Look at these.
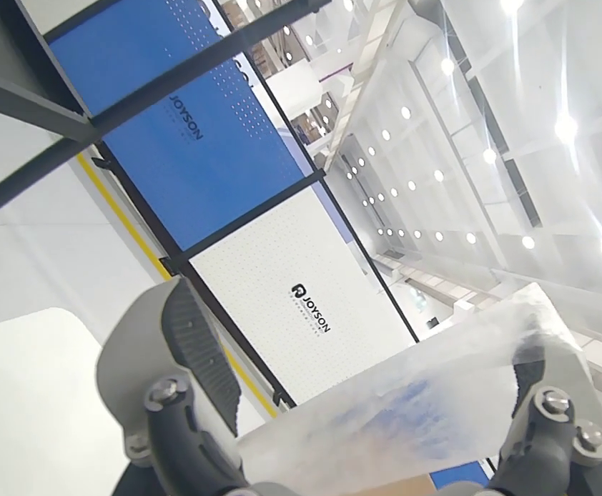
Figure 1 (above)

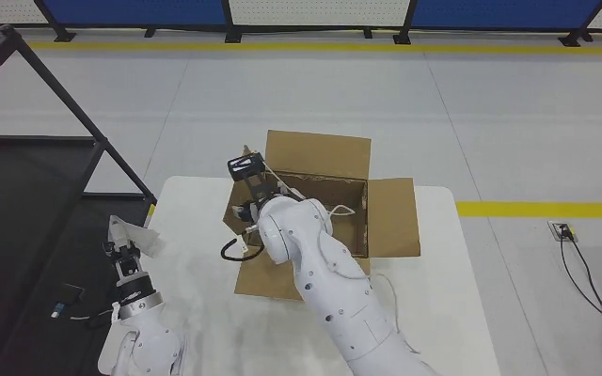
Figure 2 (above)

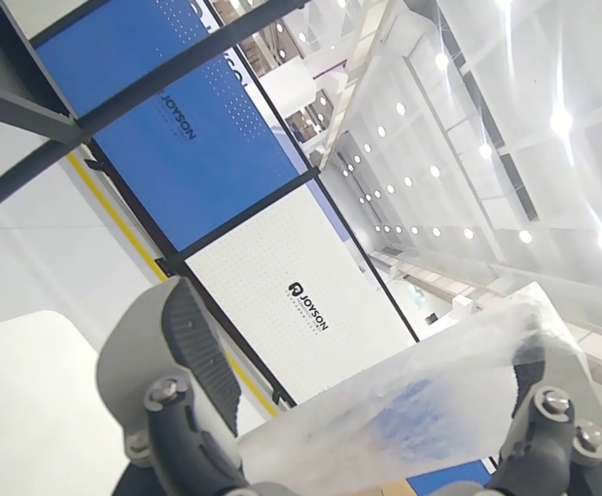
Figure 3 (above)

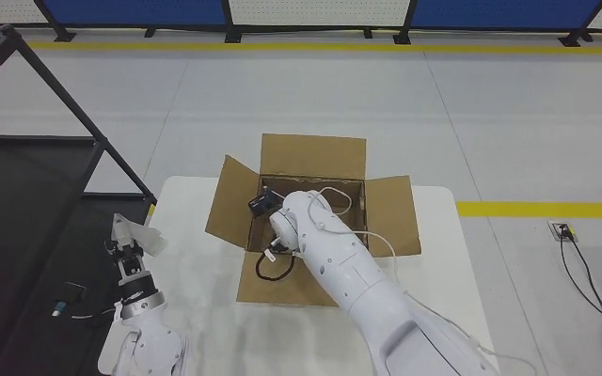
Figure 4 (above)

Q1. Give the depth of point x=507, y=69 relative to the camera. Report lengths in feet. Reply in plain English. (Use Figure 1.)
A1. About 24.6 ft.

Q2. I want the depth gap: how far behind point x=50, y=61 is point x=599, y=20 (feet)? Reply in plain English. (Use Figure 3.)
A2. Point x=599, y=20 is farther by 9.5 ft.

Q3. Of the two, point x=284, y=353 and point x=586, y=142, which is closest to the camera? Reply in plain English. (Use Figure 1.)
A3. Point x=284, y=353 is nearer.

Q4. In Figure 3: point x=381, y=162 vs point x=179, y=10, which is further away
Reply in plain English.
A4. Point x=381, y=162, I'd say.

